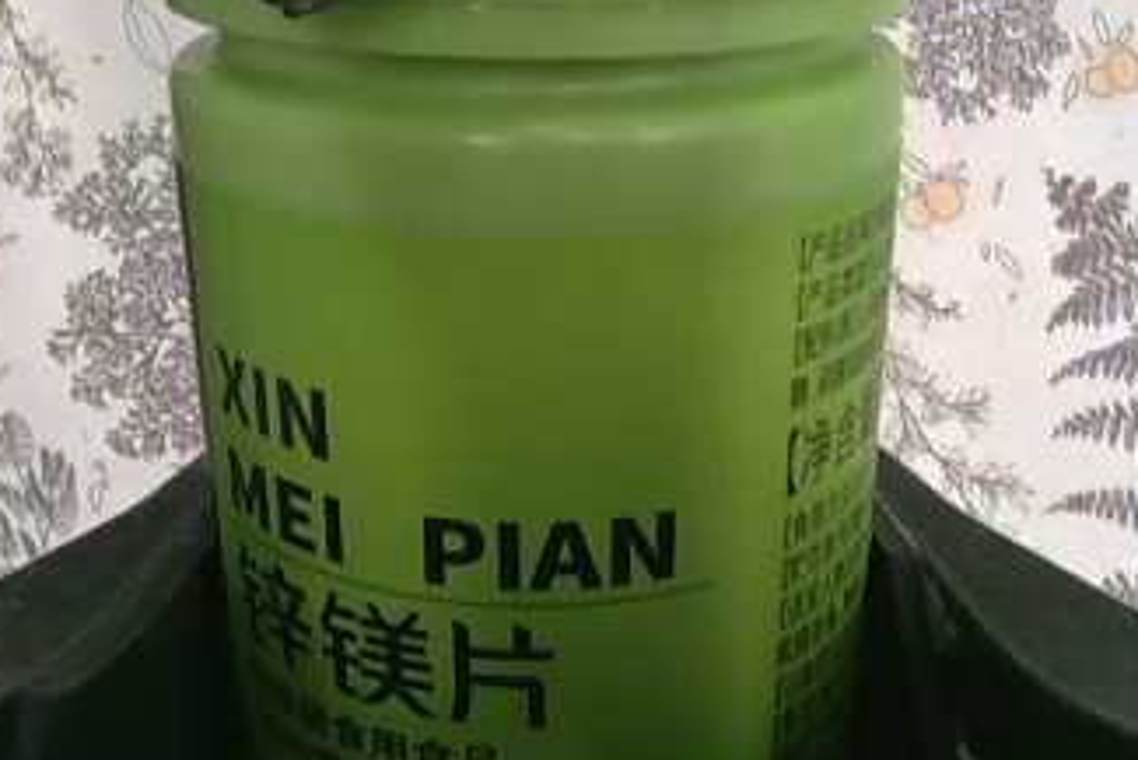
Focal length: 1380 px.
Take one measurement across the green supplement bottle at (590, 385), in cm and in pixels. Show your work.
Physical size: about 4.3 cm
Endpoints: (204, 385), (877, 385)
Size in pixels = 877 - 204 = 673 px
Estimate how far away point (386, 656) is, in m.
0.084
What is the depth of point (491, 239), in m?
0.074
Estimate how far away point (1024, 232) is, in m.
0.338
